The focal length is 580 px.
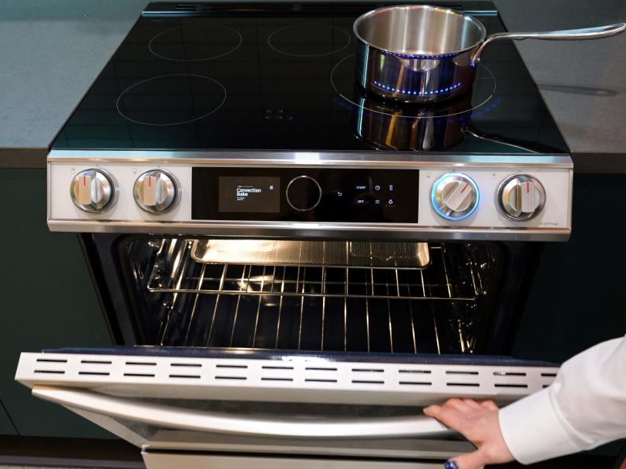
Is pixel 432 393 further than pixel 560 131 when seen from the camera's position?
No

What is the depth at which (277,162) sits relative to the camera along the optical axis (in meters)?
0.93

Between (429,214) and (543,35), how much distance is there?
0.39 metres

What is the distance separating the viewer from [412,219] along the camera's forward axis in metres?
0.94

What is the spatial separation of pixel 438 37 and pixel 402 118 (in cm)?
27

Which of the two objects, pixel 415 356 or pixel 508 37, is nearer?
pixel 415 356

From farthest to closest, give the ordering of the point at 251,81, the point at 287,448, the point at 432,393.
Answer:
the point at 251,81
the point at 287,448
the point at 432,393

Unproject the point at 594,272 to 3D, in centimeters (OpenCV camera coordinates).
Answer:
(54, 7, 110)

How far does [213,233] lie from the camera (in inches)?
38.3

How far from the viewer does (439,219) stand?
0.94 meters

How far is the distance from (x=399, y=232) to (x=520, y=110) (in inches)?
13.1

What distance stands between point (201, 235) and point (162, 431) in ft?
1.03

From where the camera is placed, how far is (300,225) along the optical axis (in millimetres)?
950

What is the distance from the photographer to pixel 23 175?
3.33ft

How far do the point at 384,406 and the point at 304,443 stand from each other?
0.52ft

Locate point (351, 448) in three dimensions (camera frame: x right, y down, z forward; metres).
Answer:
(0.06, 0.32, 0.88)

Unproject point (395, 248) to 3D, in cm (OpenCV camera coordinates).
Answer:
(18, 3, 128)

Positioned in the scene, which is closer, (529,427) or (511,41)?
(529,427)

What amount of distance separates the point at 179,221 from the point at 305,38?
0.57m

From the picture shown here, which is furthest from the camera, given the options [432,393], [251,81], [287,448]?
[251,81]

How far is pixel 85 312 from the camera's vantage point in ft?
3.97

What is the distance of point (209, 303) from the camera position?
136 cm

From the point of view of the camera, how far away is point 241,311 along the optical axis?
134cm
